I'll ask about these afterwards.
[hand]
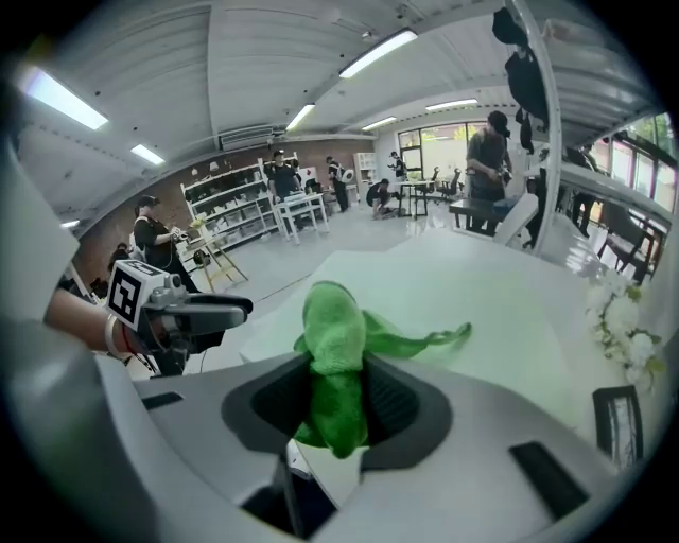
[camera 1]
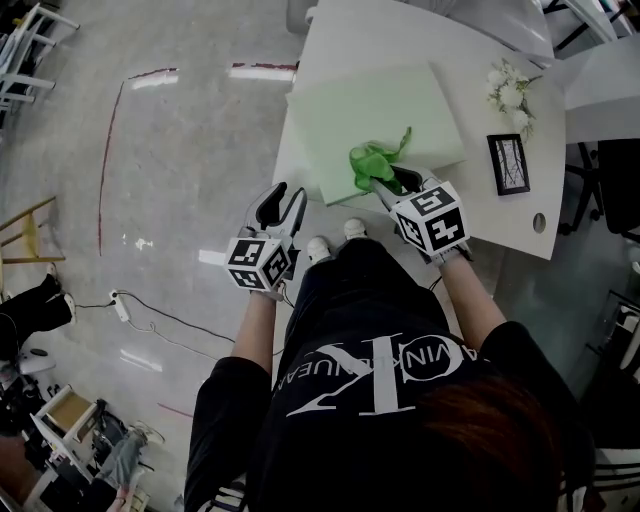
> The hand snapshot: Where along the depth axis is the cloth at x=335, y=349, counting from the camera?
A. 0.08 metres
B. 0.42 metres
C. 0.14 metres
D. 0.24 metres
A. 0.08 metres
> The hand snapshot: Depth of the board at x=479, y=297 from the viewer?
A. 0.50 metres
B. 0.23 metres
B. 0.23 metres
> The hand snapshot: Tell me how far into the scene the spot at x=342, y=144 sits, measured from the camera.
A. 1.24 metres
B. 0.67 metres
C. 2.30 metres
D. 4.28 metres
D. 4.28 metres
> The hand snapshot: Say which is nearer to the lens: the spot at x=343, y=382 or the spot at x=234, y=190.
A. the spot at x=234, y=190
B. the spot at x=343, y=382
B. the spot at x=343, y=382
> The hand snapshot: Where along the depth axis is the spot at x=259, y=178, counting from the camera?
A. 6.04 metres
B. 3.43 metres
B. 3.43 metres
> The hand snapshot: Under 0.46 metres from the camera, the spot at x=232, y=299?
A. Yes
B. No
A. Yes
